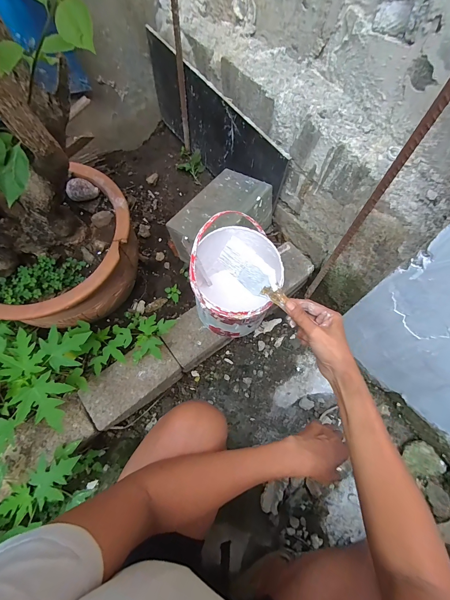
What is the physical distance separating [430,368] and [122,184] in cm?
97.8

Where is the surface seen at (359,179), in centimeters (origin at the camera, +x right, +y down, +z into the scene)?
(26.0, -23.2, 52.7)

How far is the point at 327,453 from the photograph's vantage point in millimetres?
386

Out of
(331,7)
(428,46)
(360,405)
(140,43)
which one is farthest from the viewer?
(140,43)

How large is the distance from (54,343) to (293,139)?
0.651 m

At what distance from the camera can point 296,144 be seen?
1.994 feet

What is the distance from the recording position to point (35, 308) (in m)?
0.506

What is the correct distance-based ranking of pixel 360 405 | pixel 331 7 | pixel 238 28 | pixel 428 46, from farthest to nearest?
pixel 238 28 > pixel 331 7 > pixel 428 46 > pixel 360 405

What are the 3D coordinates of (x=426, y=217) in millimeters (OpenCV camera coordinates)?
(340, -139, 461)

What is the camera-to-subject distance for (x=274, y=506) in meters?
0.619

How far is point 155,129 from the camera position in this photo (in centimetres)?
102.0

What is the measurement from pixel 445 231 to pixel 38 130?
52.8cm

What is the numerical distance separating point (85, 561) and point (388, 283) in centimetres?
54.1

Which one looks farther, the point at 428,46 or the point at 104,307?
the point at 104,307

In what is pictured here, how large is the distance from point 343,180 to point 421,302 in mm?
281

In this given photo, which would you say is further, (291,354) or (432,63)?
(291,354)

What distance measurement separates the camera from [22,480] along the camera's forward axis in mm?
531

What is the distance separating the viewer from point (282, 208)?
0.773 metres

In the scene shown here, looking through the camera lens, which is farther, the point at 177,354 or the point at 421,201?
the point at 177,354

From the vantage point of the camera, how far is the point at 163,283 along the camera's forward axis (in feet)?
2.610

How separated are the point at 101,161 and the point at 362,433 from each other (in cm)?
103.0

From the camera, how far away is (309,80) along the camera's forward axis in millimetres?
564

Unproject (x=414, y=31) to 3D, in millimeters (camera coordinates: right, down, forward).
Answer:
(283, -403, 410)
